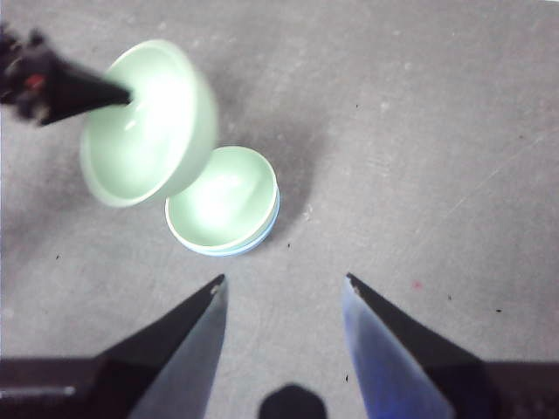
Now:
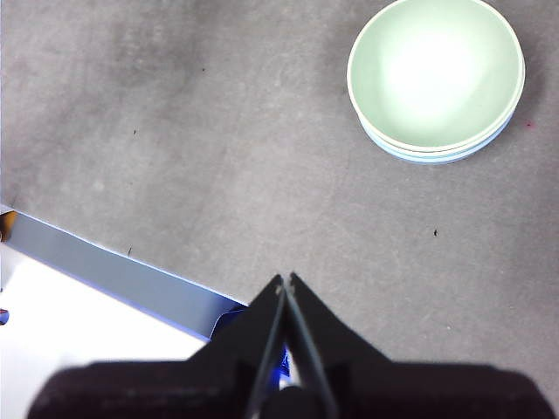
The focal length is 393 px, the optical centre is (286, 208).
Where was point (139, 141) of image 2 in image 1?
[61, 267]
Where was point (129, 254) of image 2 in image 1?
hidden
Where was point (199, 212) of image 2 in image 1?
hidden
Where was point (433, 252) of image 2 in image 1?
[344, 395]
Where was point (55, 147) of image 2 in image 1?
out of view
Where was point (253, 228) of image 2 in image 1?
hidden
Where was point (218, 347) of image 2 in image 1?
on the gripper
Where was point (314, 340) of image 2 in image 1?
on the gripper
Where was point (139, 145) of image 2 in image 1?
[60, 271]
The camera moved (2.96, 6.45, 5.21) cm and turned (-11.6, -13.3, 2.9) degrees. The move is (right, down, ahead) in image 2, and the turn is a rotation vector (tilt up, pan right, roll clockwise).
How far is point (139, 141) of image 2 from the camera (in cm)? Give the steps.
In image 1: (61, 267)
Lens distortion: small
With the camera's turn undone = (61, 267) rotated by (11.6, 13.3, -2.9) degrees = (172, 193)
Disparity in y = 193 - 141 = 52 px
Pixels from centre = 193 - 208 = -15 px
Depth = (focal length * move down - pixels from centre * move ahead) / disparity = (393 * 6.45 - (-15) * 5.21) / 52 = (2534.85 - (-78.15)) / 52 = 2613 / 52 = 50.2 cm
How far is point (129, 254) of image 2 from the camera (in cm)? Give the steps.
In image 1: hidden, so can't triangulate
Depth ≈ 47.7 cm
